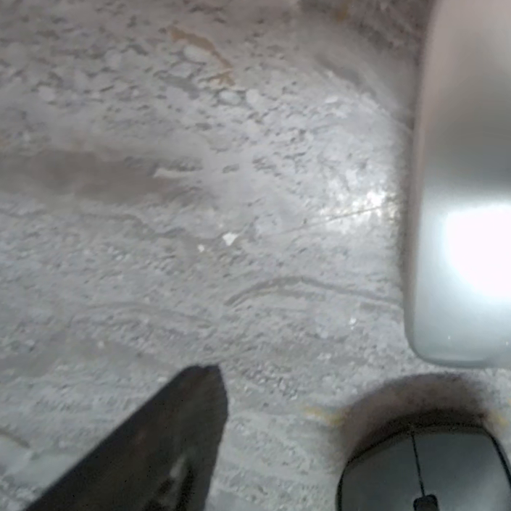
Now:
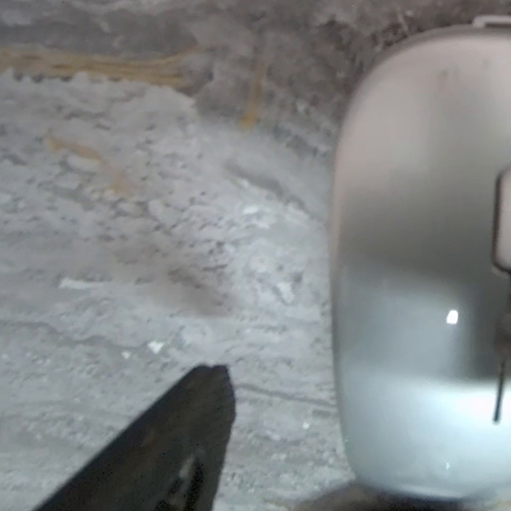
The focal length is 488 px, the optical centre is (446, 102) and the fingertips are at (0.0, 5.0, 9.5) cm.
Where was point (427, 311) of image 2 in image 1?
[491, 149]
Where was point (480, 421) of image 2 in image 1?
out of view
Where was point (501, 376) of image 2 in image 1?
out of view
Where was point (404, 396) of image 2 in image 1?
[467, 224]
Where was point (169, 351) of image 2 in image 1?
[241, 243]
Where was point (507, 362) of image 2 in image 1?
out of view
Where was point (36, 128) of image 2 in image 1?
[163, 20]
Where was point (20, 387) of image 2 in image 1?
[95, 287]
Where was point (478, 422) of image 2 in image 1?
out of view
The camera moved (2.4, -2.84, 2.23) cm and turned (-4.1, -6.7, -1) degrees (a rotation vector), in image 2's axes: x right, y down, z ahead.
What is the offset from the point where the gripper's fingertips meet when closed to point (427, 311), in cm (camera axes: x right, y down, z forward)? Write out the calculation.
Match in image 1: (491, 149)
Lens distortion: small
With the camera's turn undone = (491, 149) rotated by (4.1, 6.7, 1) degrees = (549, 116)
Parallax in y = 116 − 311 = -195 px
Pixels from centre = 116 − 102 = 14 px
Depth = (focal length × move down − pixels from centre × move ahead) ÷ parallax = (488 × (-2.84) − 14 × 2.23) ÷ (-195) = (-1385.92 − 31.22) ÷ (-195) = -1417.14 ÷ (-195) = 7.3 cm
Right of the camera ≈ -0.3 cm
Down from the camera ≈ 2.9 cm
Offset = (right, down, depth) − fingertips = (-0.3, 2.9, 7.3) − (0.0, 5.0, 9.5) = (-0.3, -2.1, -2.2) cm
Between the fingers? no
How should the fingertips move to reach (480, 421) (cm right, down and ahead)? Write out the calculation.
Match in image 1: out of view, so can't triangulate
Depth by eye ≈ 8.4 cm
Right of the camera ≈ 0.6 cm
Down from the camera ≈ 5.1 cm
Offset = (right, down, depth) − fingertips = (0.6, 5.1, 8.4) − (0.0, 5.0, 9.5) = (0.6, 0.1, -1.1) cm
Between the fingers? yes
